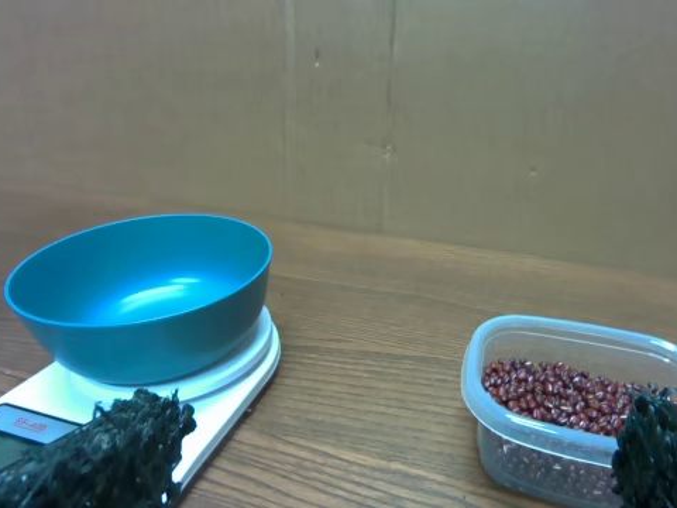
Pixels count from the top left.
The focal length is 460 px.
(1) Measure the gap from the fingertips to the scale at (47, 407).
[A] 0.322m
[B] 0.704m
[C] 0.148m
Solution: A
(2) If the hand keeps moving straight where it points, how far until the fingertips are level with the bowl at (134, 297)?
[A] 0.259m
[B] 0.028m
[C] 0.123m
[D] 0.058m
Solution: A
(3) Need the left-right offset of the bowl at (134, 297) wrt the fingertips.
[A] right: 0.229m
[B] left: 0.229m
Solution: B
